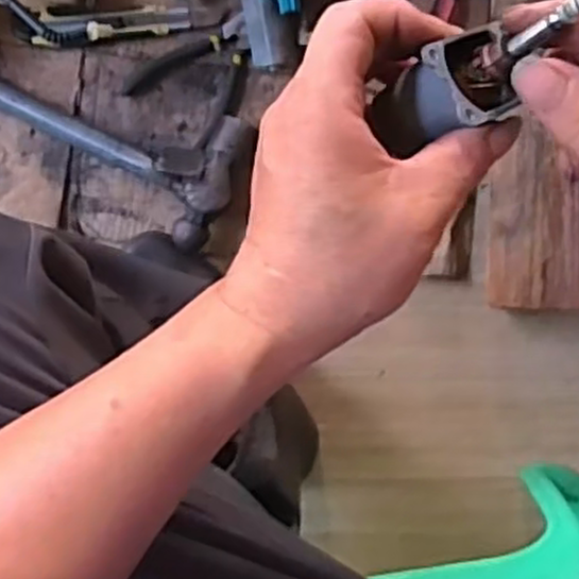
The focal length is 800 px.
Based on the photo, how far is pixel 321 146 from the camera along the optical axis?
271 mm

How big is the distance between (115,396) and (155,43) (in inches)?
19.54

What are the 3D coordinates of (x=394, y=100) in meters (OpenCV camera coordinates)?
(0.041, -0.075, 0.311)

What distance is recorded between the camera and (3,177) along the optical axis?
719mm

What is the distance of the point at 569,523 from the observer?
0.639 metres

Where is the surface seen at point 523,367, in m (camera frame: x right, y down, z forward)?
(0.206, 0.065, 0.740)

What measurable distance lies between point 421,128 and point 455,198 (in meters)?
0.037

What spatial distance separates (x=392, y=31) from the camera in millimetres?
283

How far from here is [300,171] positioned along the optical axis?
0.896 feet

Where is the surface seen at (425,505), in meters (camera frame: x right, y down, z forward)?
(0.118, 0.184, 0.749)

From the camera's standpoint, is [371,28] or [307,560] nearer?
[371,28]

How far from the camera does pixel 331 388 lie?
74.0 cm

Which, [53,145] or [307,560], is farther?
[53,145]

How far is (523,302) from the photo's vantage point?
0.684 m

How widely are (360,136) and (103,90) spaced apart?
1.646 ft

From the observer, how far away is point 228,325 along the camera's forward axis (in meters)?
0.288

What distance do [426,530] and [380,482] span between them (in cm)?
5.6

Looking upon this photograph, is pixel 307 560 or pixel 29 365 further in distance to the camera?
pixel 307 560

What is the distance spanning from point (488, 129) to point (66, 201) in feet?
1.661

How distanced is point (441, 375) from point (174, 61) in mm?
370

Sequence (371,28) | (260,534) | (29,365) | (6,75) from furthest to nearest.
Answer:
(6,75) → (260,534) → (29,365) → (371,28)

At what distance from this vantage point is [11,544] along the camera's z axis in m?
0.280

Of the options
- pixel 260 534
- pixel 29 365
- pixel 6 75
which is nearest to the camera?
pixel 29 365
